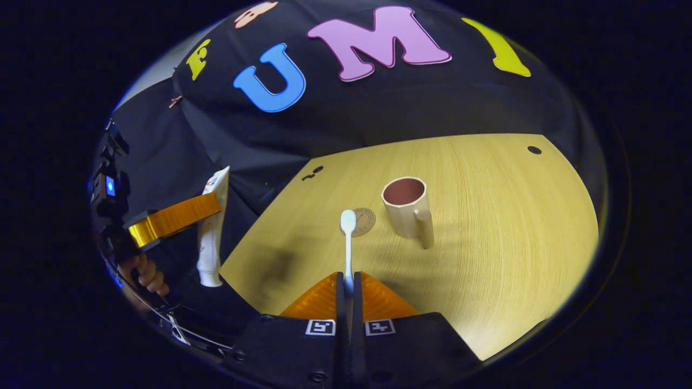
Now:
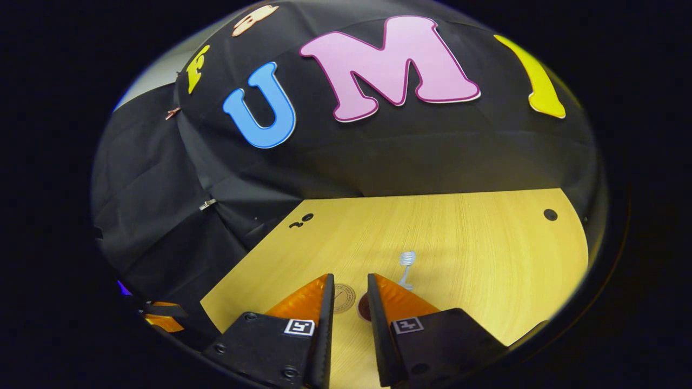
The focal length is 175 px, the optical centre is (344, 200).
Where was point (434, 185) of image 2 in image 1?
[427, 129]
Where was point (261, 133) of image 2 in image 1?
[273, 98]
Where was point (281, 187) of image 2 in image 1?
[289, 149]
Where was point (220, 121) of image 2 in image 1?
[230, 96]
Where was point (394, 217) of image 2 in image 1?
[396, 156]
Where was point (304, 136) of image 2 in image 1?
[313, 96]
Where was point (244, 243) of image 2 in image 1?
[255, 210]
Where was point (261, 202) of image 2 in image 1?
[271, 166]
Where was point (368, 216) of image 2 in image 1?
[374, 159]
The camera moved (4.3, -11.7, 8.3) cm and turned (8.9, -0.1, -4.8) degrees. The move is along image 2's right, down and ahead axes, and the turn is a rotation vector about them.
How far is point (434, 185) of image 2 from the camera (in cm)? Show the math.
Match in image 1: (427, 129)
Lens distortion: too large to triangulate
Depth by eye ≈ 44.6 cm
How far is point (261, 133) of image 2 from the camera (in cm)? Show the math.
Match in image 1: (273, 98)
Lens distortion: too large to triangulate
Depth by eye ≈ 51.4 cm
